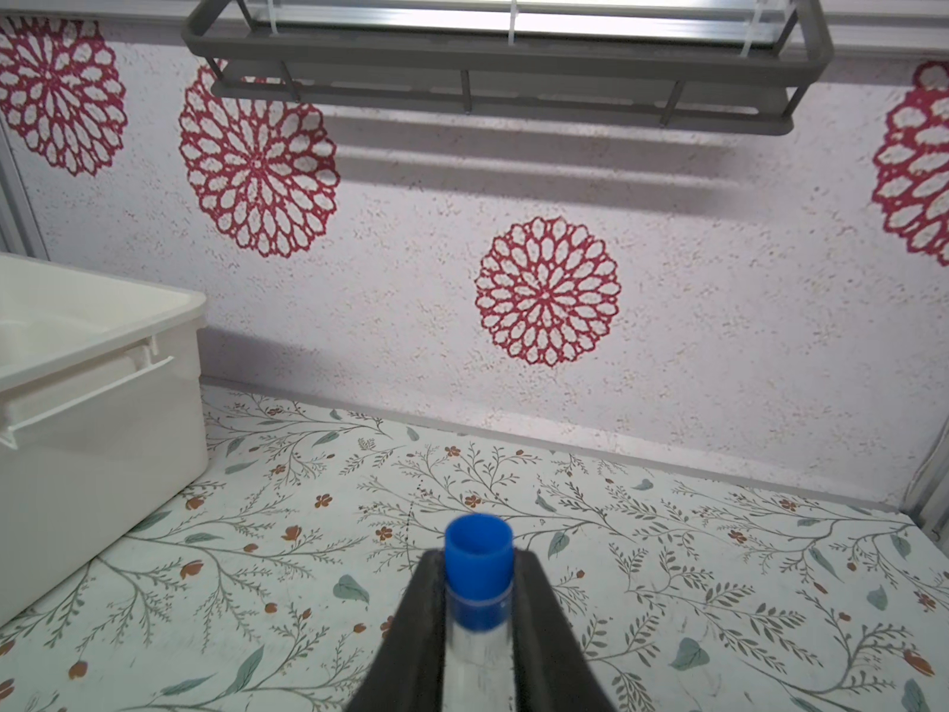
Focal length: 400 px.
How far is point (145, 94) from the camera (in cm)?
47.4
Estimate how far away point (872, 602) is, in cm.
33.8
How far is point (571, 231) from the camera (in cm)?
44.0
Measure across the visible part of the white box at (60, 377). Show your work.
True size: about 28.4 cm
Opposite edges: (60, 266), (60, 581)
Apparent size = 581 - 266 = 315 px
